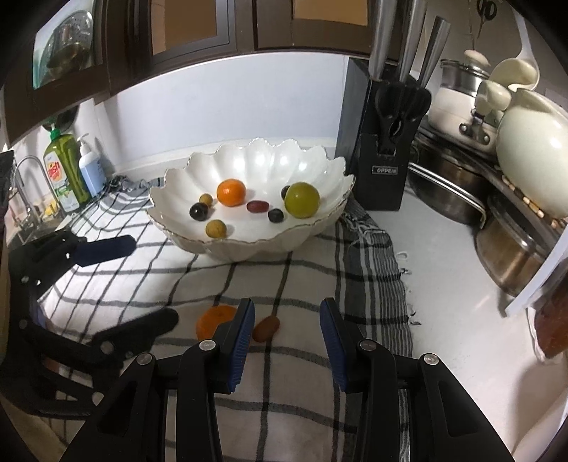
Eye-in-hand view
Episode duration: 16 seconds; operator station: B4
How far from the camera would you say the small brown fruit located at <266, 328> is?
Estimated at 18.2cm.

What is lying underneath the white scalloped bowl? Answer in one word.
Cloth

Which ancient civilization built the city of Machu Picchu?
The Inca civilization built Machu Picchu.

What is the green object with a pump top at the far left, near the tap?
It is a green pump bottle with a label on it.

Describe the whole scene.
A kitchen counter holds a white wavy-edged bowl with several fruits in it, set on a striped cloth. Two more fruits lie on the cloth close to black gripper fingers. Bottles stand by a tap on the left, while a black utensil holder, metal pots and white cookware are on the right.

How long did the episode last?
16 seconds

